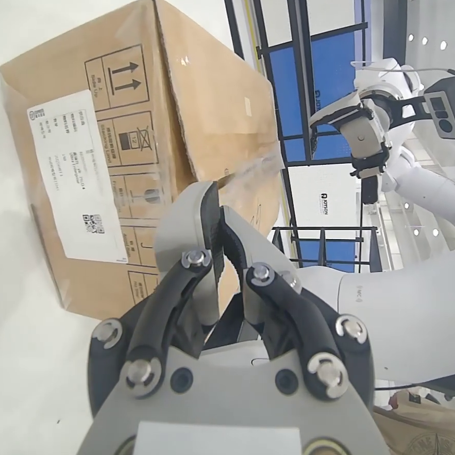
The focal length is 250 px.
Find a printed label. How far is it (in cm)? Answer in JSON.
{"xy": [75, 178], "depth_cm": 18.7}
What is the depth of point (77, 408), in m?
0.244
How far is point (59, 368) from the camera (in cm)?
23.1
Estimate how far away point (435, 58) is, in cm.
415.6
